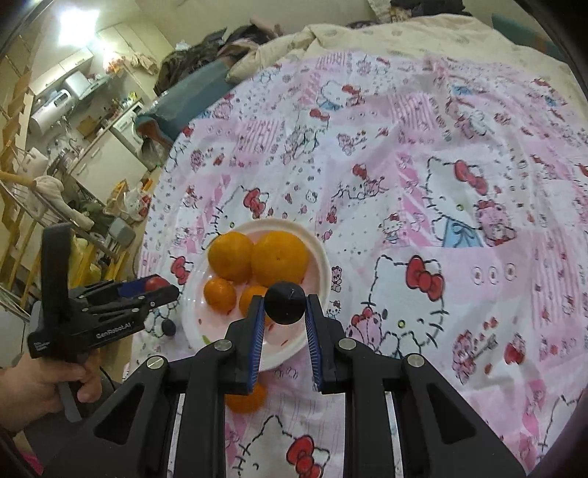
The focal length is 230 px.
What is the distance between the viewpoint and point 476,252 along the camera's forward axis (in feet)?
0.56

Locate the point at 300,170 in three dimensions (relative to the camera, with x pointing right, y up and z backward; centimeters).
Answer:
(2.2, 11.0, -32.4)

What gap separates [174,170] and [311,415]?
50.0 cm

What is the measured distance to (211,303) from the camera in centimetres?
26.0

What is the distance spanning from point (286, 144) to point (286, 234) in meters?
0.23

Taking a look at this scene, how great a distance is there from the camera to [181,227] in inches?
14.35

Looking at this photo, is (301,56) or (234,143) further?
(301,56)

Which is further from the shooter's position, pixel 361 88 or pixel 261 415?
pixel 361 88

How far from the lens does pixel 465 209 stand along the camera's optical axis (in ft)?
0.65

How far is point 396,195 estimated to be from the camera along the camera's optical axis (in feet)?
0.81

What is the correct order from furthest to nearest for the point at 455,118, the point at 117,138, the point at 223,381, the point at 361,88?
the point at 117,138 → the point at 361,88 → the point at 455,118 → the point at 223,381

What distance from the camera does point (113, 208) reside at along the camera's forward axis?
1.59 meters

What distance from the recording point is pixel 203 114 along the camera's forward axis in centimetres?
45.3

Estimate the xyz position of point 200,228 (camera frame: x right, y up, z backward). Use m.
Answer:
(-0.139, 0.027, -0.356)

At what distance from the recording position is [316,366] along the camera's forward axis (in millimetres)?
76

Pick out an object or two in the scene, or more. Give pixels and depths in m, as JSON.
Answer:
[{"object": "dark plum", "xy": [285, 302], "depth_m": 0.112}]

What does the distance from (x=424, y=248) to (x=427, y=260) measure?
0.01 meters

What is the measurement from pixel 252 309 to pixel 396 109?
1.313 ft
